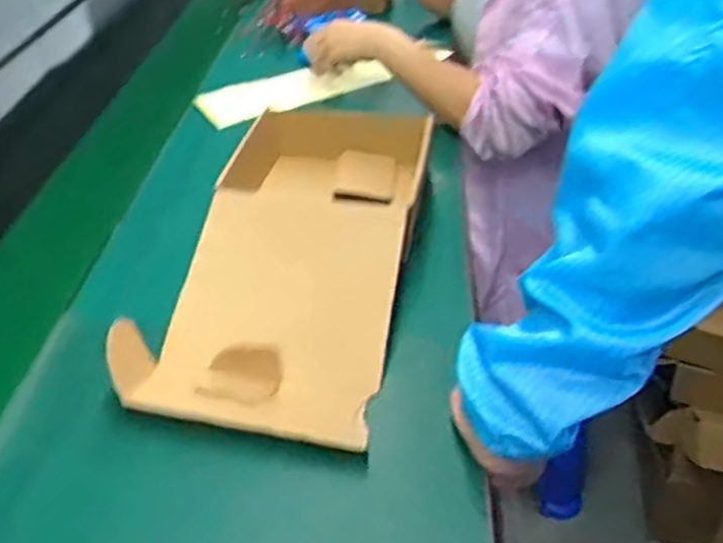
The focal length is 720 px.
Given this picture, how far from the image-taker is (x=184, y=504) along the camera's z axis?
55.3cm

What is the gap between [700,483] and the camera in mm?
1252

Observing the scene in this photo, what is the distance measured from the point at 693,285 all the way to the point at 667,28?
160 mm

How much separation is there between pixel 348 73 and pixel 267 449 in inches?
24.78

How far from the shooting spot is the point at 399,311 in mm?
655

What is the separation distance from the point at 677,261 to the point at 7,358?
3.185ft

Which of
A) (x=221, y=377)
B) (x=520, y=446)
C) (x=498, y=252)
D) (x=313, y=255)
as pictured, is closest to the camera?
(x=520, y=446)

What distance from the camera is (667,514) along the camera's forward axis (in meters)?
1.308

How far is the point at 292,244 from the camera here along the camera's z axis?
2.301ft

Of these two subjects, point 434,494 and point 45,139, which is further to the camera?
point 45,139

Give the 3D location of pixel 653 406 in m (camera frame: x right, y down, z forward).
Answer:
(0.461, 0.213, 1.222)

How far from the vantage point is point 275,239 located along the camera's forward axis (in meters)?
0.702

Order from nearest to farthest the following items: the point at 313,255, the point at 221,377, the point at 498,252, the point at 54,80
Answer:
the point at 221,377, the point at 313,255, the point at 498,252, the point at 54,80

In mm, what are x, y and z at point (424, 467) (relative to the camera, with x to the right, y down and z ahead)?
(45, 144, 551)

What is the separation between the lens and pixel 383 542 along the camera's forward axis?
54.4 cm

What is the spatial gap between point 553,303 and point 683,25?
7.14 inches

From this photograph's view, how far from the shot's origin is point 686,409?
1220 mm

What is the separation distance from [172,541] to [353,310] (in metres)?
0.239

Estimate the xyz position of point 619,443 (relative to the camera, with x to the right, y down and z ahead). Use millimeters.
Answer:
(421, 282, 1261)

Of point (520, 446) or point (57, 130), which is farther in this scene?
point (57, 130)

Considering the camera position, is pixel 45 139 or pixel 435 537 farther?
pixel 45 139

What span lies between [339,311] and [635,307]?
0.832ft

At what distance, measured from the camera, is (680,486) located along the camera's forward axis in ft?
4.156
